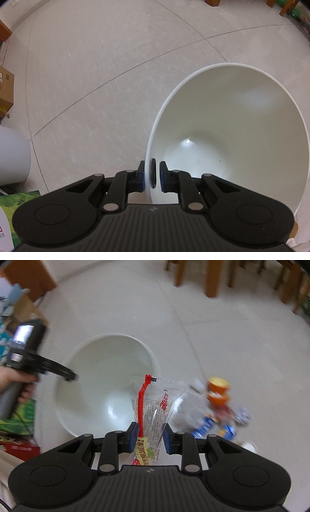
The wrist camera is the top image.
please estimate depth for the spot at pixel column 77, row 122 0.416 m
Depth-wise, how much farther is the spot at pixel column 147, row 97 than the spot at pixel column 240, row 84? 0.267 m
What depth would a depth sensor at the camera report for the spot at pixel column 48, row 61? 0.474 m
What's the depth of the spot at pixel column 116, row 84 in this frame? 0.434 m
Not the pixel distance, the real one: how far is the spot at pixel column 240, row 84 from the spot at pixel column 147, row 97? 0.300 m
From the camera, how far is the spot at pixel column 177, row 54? 0.452 m
